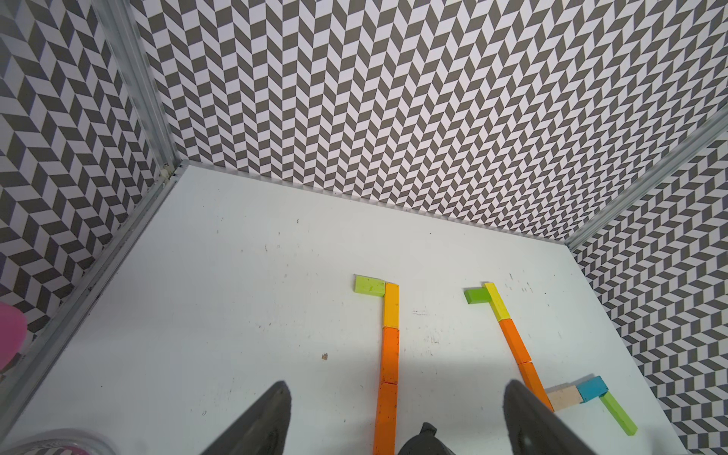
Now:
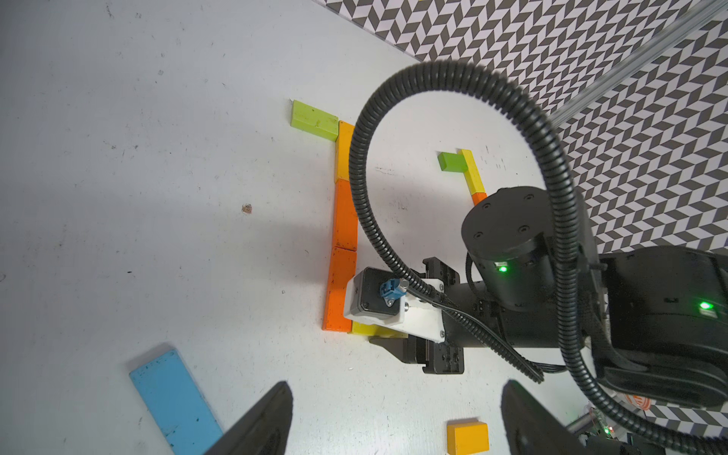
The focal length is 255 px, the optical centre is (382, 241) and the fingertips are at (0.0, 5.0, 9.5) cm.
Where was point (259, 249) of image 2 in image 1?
[330, 386]
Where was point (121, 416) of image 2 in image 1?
out of view
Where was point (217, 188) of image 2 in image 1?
[308, 344]
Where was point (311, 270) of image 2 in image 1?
[364, 402]
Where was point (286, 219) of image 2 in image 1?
[349, 362]
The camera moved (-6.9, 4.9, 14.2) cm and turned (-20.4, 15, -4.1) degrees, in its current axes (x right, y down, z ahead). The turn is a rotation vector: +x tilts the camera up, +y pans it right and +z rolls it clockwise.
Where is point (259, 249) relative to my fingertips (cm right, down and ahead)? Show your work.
Match in image 1: (330, 386)
Lens distortion: small, but non-square pixels can throw off triangulation
Depth by eye: about 27.0 cm
Right of the camera: about -13.2 cm
Down from the camera: about 0.8 cm
Offset = (right, down, depth) - fingertips = (-13.2, 0.8, 27.0) - (0.0, 5.0, 9.5) = (-13.2, -4.2, 17.5) cm
If I closed now, would that point be between the fingertips? no
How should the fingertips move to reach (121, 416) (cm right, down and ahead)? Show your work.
Match in image 1: out of view, so can't triangulate
Depth by eye: about 18.8 cm
Right of the camera: about -19.5 cm
Down from the camera: about 12.1 cm
Offset = (right, down, depth) - fingertips = (-19.5, 12.1, 18.8) - (0.0, 5.0, 9.5) = (-19.5, 7.1, 9.3) cm
If I closed now, would that point be between the fingertips? no
